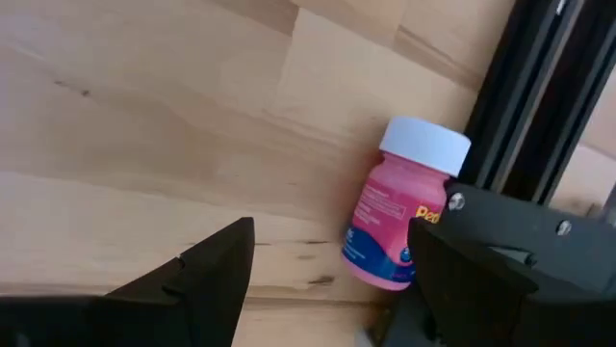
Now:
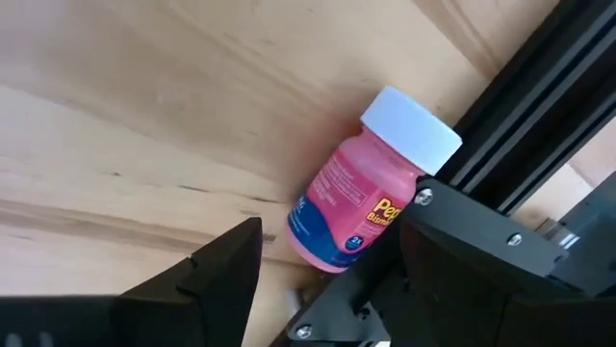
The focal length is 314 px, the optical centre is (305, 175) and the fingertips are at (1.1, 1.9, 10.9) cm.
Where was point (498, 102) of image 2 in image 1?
[492, 105]
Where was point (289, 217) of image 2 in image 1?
[343, 249]
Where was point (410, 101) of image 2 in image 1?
[416, 121]
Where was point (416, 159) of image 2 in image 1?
[436, 164]
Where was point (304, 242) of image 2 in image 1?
[362, 266]
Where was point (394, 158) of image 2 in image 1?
[417, 169]
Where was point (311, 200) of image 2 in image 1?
[358, 227]
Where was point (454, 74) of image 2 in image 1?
[447, 95]
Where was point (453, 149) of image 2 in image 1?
[466, 150]
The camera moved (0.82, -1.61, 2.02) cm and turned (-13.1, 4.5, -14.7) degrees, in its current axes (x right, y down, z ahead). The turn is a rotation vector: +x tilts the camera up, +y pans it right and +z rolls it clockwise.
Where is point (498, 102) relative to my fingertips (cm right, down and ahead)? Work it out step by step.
In image 1: (492, 105)
Lens distortion: small
Without the rotation = (492, 105) rotated by (13.1, -4.5, 14.7) degrees = (491, 80)
Shift in y = 80 - 102 = -22 px
Pixels from centre = 80 - 175 = -95 px
Depth = (focal length × move down - pixels from centre × move ahead) / shift = (314 × (-1.61) - (-95) × 2.02) / (-22) = (-505.54 - (-191.9)) / (-22) = -313.64 / (-22) = 14.3 cm
Right of the camera = (x - centre x) × depth / focal length = (498 - 305) × 14.3 / 314 = 8.8 cm
Down from the camera = (y - centre y) × depth / focal length = (102 - 175) × 14.3 / 314 = -3.3 cm
From the fingertips = (right, down, depth) - fingertips = (8.8, -3.3, 14.3) - (1.1, 1.9, 10.9) = (7.7, -5.2, 3.4) cm
Is that point where the fingertips would close? no
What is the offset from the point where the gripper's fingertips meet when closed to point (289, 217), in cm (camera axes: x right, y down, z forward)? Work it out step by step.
In image 1: (343, 249)
Lens distortion: small
Without the rotation = (343, 249) rotated by (13.1, -4.5, 14.7) degrees = (307, 180)
Shift in y = 180 - 217 = -37 px
Pixels from centre = 180 - 175 = 5 px
Depth = (focal length × move down - pixels from centre × move ahead) / shift = (314 × (-1.61) - 5 × 2.02) / (-37) = (-505.54 - 10.1) / (-37) = -515.64 / (-37) = 13.9 cm
Right of the camera = (x - centre x) × depth / focal length = (289 - 305) × 13.9 / 314 = -0.7 cm
Down from the camera = (y - centre y) × depth / focal length = (217 - 175) × 13.9 / 314 = 1.9 cm
From the fingertips = (right, down, depth) - fingertips = (-0.7, 1.9, 13.9) - (1.1, 1.9, 10.9) = (-1.8, 0.0, 3.0) cm
Is that point where the fingertips would close? no
